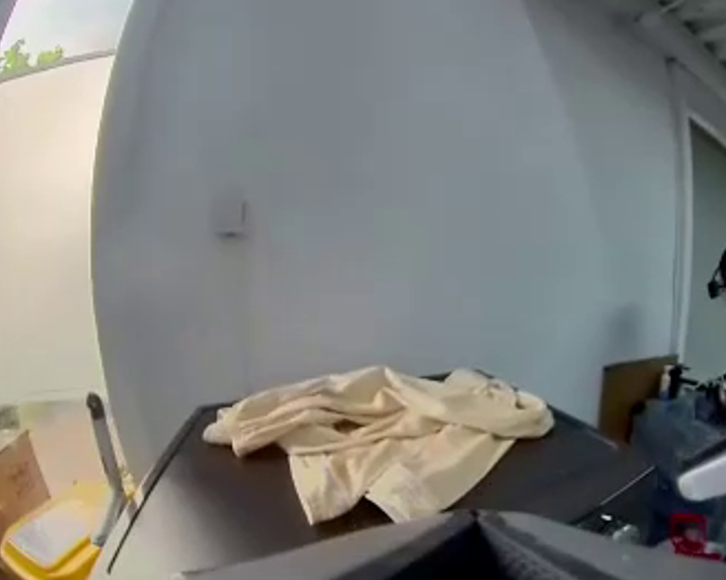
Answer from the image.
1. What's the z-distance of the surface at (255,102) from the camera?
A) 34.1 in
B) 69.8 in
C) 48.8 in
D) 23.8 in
A)
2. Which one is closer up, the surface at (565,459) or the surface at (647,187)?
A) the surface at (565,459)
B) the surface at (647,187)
A)
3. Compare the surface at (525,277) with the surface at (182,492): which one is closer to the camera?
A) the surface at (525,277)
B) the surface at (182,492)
B)
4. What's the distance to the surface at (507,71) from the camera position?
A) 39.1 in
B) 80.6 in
A)
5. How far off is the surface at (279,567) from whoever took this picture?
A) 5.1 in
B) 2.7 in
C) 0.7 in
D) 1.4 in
B)
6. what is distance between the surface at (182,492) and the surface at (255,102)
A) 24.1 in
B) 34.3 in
B)
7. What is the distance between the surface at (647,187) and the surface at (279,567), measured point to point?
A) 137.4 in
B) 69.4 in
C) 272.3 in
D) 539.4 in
B)
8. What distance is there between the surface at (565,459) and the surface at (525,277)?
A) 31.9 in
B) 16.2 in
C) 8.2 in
A)
